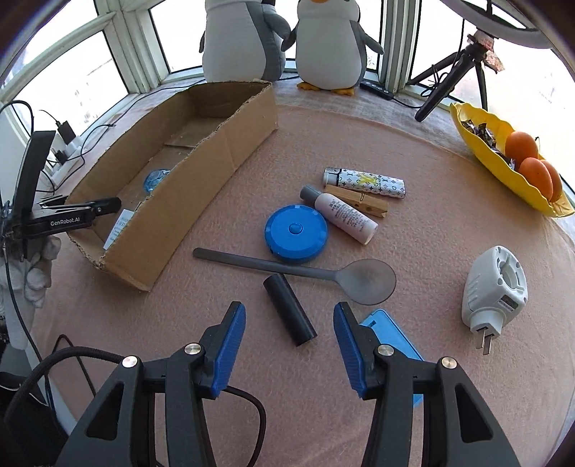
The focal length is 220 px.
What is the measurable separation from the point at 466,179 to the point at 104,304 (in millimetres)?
436

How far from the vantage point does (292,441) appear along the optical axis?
0.359 ft

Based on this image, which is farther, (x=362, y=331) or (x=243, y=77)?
(x=243, y=77)

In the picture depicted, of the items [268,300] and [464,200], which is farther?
[464,200]

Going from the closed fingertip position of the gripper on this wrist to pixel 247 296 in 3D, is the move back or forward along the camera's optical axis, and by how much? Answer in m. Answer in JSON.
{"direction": "forward", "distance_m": 0.032}

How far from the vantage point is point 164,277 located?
0.567 ft

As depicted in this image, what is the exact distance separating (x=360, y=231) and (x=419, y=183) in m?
0.110

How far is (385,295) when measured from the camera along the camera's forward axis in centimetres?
14.1

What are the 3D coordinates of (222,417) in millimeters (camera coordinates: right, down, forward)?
(-47, 119, 119)

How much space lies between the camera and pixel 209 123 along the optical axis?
0.274 meters

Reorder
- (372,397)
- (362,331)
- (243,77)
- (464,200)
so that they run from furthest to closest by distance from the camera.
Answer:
(243,77), (464,200), (362,331), (372,397)

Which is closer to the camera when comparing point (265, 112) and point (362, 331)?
point (362, 331)

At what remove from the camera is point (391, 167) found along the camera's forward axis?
0.697 ft

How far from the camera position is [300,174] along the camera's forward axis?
213mm

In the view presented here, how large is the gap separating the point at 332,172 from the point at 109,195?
0.280m

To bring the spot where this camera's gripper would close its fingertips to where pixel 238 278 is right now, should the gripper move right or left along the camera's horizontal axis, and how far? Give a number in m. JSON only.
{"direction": "left", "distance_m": 0.040}

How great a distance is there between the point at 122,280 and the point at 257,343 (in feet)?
0.377

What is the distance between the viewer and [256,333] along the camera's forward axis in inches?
5.83

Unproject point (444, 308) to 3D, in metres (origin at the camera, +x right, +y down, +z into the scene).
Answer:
(0.124, 0.047, 0.142)

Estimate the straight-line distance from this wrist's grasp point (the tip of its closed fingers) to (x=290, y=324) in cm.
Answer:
1.3

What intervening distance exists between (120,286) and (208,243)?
0.345ft

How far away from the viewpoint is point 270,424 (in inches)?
4.59

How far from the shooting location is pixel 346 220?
16.5 centimetres

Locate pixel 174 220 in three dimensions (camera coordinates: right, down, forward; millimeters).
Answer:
(-94, -24, 164)

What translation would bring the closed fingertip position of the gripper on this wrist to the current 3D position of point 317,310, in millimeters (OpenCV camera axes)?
(19, 7, 23)

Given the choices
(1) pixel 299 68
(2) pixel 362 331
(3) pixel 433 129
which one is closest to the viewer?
(2) pixel 362 331

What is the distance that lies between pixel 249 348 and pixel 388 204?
0.171 meters
